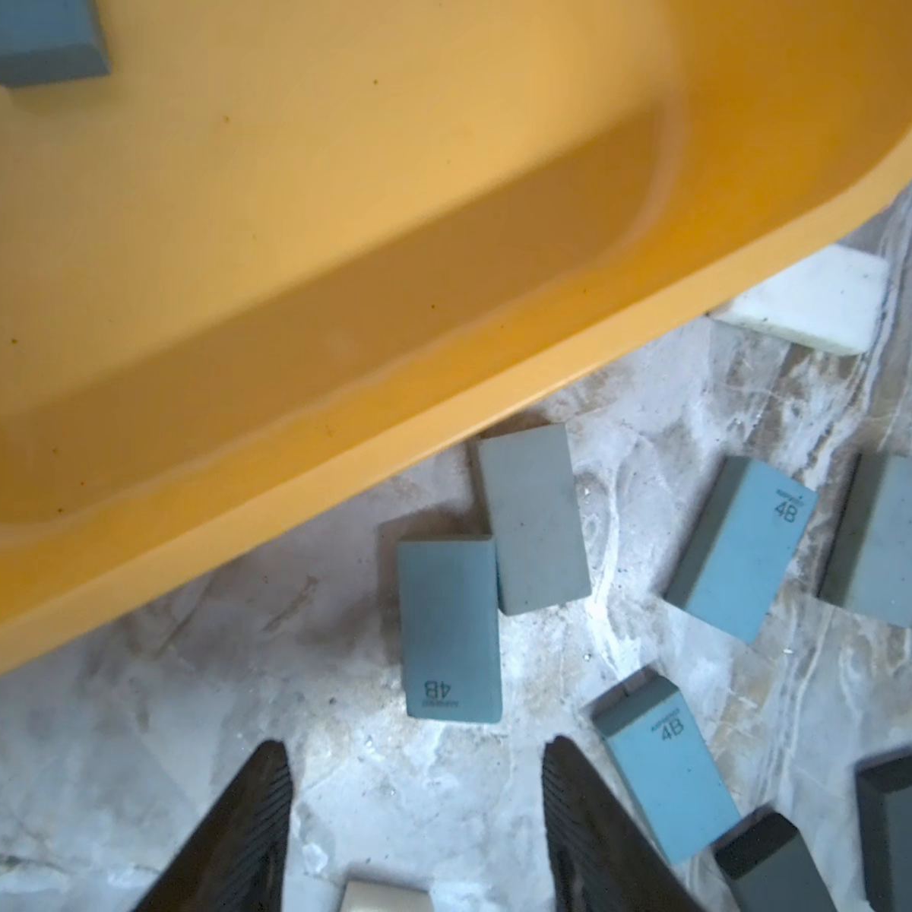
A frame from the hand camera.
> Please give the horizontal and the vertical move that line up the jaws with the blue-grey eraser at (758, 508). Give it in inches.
right by 3.7 inches, then up by 0.7 inches
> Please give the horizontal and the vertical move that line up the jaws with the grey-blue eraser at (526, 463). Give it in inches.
right by 1.1 inches, then up by 1.2 inches
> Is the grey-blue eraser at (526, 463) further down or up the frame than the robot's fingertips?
up
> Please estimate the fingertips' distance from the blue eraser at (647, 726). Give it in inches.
3.1 inches
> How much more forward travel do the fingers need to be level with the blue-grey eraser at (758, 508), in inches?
2.3 inches
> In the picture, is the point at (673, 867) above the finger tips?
no
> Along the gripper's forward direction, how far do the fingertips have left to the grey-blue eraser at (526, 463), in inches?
2.2 inches
